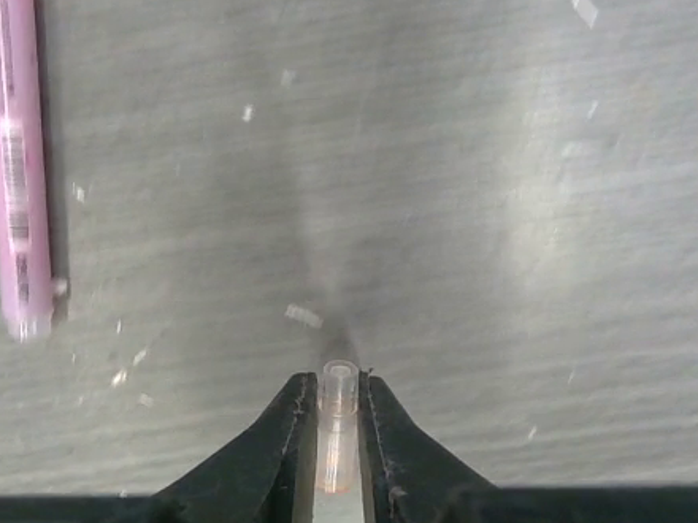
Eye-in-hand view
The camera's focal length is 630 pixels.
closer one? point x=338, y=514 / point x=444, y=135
Point x=444, y=135
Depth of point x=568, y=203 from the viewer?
15.1 centimetres
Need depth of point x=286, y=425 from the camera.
10.5 centimetres
